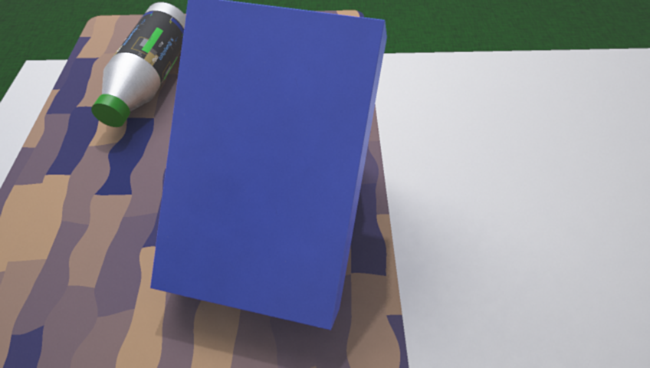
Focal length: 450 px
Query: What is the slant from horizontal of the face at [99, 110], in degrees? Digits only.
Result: 90
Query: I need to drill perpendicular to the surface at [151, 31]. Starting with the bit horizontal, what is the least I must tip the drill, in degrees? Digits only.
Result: 71
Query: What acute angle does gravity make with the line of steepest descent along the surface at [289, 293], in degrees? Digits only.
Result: 48
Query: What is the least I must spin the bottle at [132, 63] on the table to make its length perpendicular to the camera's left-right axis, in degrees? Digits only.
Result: 11
